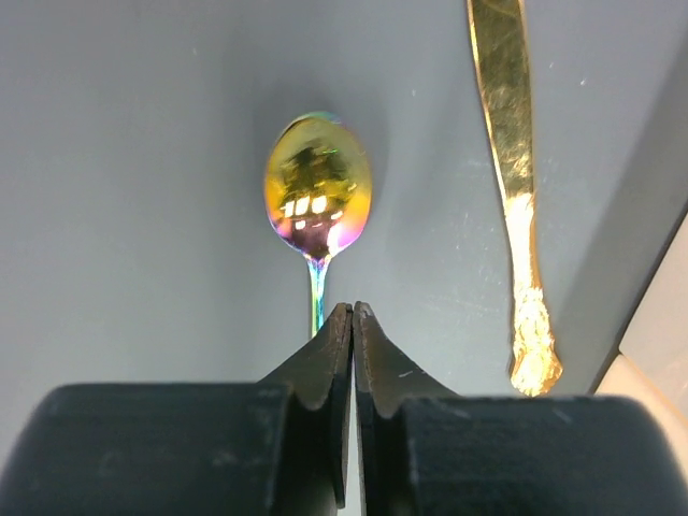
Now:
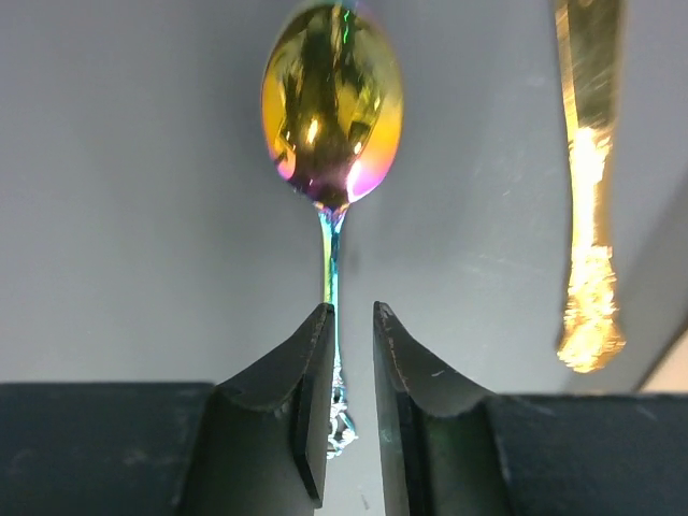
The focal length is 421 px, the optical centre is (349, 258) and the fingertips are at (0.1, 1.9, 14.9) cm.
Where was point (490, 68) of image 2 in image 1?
[439, 154]
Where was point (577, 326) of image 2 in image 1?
[523, 355]
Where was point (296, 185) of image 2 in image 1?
[290, 242]
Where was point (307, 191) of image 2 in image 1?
[299, 246]
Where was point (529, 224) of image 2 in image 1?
[477, 271]
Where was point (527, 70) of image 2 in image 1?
[466, 156]
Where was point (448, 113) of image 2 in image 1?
[408, 188]
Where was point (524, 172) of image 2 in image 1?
[470, 231]
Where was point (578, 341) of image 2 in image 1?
[525, 368]
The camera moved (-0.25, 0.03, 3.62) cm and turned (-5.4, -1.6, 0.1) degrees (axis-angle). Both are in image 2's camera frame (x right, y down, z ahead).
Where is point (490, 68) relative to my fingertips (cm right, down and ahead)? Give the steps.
Same point in image 1: (439, 154)
Lens distortion: small
Without the rotation = (439, 154) rotated by (5.4, 1.6, -0.1) degrees = (454, 110)
Parallax in y = 110 - 68 = 42 px
Pixels from centre = 110 - 258 = -148 px
Depth = (focal length · move down - pixels from centre · move ahead) / parallax = (421 · 0.03 - (-148) · 3.62) / 42 = (12.63 - (-535.76)) / 42 = 548.39 / 42 = 13.1 cm
Right of the camera = (x - centre x) · depth / focal length = (490 - 349) · 13.1 / 421 = 4.4 cm
Down from the camera = (y - centre y) · depth / focal length = (68 - 258) · 13.1 / 421 = -5.9 cm
Offset = (right, down, depth) - fingertips = (4.4, -5.9, 13.1) - (0.1, 1.9, 14.9) = (4.3, -7.8, -1.8) cm
If I closed now, would that point be between the fingertips? no
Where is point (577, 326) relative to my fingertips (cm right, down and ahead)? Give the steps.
Same point in image 1: (523, 355)
Lens distortion: small
Without the rotation = (523, 355) rotated by (5.4, 1.6, -0.1) degrees = (534, 315)
Parallax in x = 534 - 577 = -43 px
Pixels from centre = 534 - 349 = 185 px
Depth = (focal length · move right - pixels from centre · move ahead) / parallax = (421 · (-0.25) - 185 · 3.62) / (-43) = (-105.25 - 669.7) / (-43) = -774.95 / (-43) = 18.0 cm
Right of the camera ≈ 9.9 cm
Down from the camera ≈ 2.9 cm
Offset = (right, down, depth) - fingertips = (9.9, 2.9, 18.0) - (0.1, 1.9, 14.9) = (9.8, 1.0, 3.1) cm
If I closed now, would that point be between the fingertips? no
